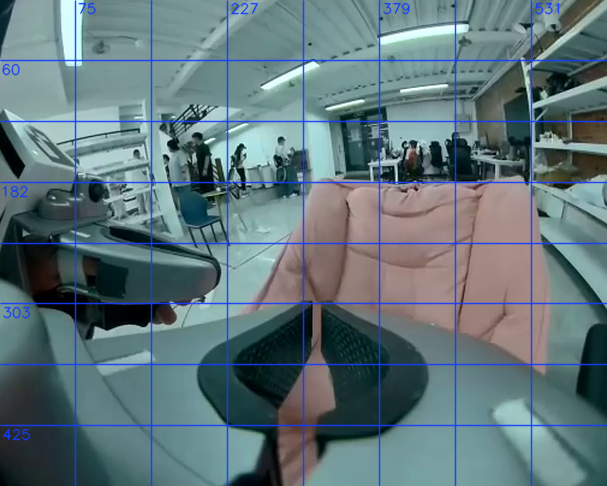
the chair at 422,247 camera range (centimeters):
41.8
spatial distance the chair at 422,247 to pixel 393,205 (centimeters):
13.6
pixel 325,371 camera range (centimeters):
45.0
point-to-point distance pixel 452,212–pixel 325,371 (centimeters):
52.6
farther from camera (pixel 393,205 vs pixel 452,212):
pixel 393,205
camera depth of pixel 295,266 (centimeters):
51.1
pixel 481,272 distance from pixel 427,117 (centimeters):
587.9
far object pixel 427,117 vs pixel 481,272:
pixel 427,117
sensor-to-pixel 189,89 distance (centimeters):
256.4
